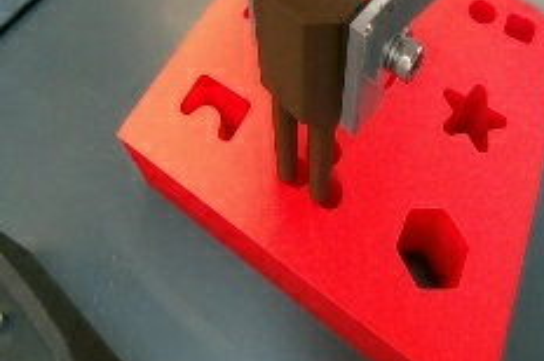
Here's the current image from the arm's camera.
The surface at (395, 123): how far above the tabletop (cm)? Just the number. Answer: 4.9
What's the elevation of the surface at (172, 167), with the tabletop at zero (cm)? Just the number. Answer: 4.9
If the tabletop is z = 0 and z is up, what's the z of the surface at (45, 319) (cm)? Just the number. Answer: 5.8
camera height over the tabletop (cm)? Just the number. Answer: 23.2
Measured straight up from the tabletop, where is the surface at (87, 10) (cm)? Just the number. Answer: 0.0
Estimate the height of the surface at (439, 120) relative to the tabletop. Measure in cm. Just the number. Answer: 4.9
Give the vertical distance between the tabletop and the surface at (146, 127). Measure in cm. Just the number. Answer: 4.9
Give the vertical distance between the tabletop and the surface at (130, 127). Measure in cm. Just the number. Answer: 4.9
